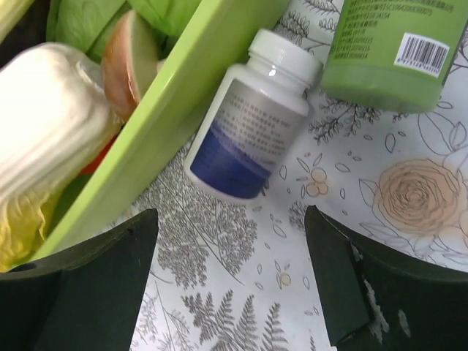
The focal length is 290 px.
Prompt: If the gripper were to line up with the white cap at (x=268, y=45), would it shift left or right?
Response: right

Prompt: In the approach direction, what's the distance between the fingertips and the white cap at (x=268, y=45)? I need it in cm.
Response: 5.3

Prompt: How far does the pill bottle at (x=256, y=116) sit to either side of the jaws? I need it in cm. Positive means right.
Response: +1.2

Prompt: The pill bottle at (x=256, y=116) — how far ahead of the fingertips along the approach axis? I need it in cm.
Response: 3.1

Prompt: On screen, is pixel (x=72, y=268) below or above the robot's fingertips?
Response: below

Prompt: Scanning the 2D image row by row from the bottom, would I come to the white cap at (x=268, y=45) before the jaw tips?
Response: no

